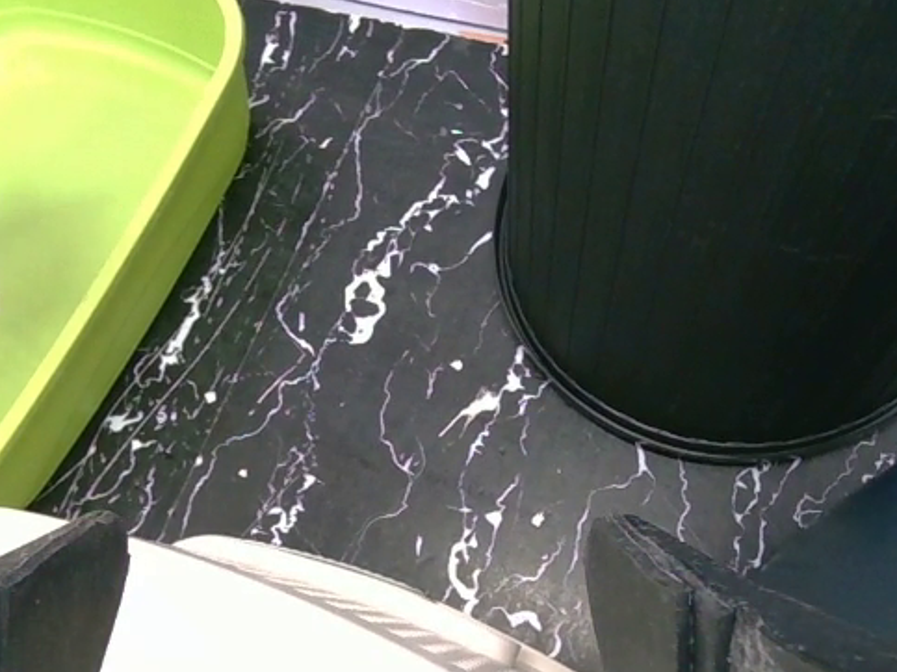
Tell me whether the ribbed black bin seen at column 810, row 153 is left or right of the end effector. Right.
